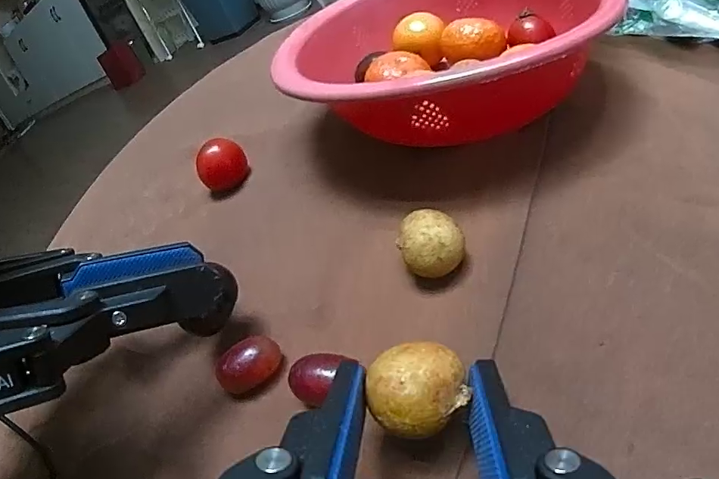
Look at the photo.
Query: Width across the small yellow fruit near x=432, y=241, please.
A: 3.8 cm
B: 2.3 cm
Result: B
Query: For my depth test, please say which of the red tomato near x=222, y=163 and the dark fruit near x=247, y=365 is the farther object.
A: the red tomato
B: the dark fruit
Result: A
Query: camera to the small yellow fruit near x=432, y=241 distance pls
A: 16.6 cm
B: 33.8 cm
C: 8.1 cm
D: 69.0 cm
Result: A
